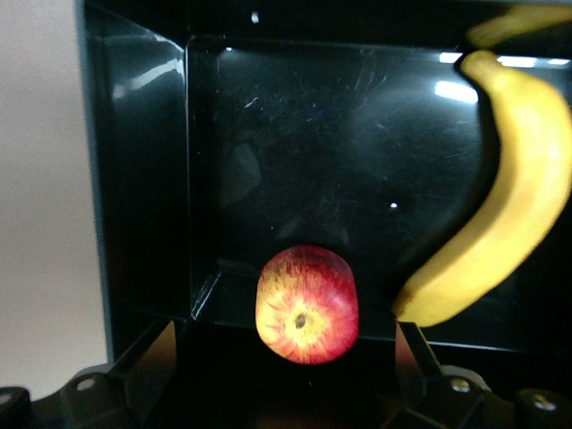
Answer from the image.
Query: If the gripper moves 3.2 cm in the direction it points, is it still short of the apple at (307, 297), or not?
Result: yes
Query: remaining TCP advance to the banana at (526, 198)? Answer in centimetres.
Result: Estimated 6.5 cm.
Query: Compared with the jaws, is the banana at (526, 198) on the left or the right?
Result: Looks like right.
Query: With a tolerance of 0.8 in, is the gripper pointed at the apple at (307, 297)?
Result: yes
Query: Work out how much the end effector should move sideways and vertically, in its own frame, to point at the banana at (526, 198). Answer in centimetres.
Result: It's 14.1 cm right and 5.8 cm up.
